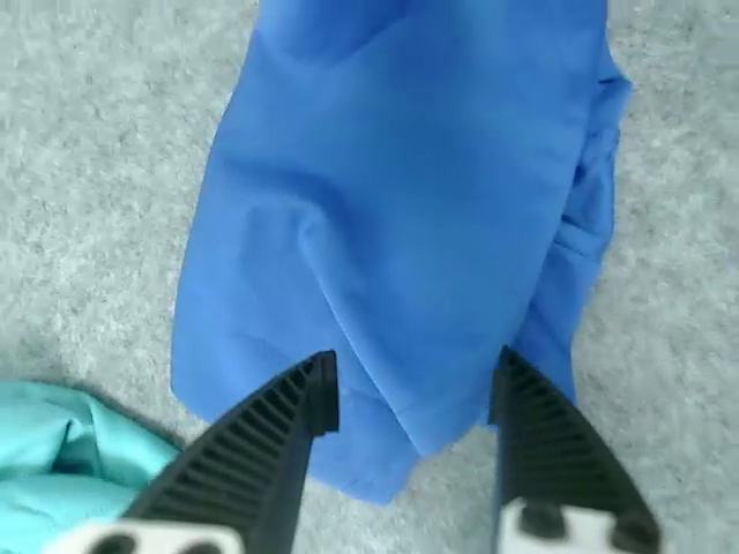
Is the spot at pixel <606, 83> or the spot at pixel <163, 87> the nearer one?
The spot at pixel <606, 83>
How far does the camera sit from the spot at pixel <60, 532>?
21.9 centimetres
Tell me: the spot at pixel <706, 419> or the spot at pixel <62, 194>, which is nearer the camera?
The spot at pixel <706, 419>
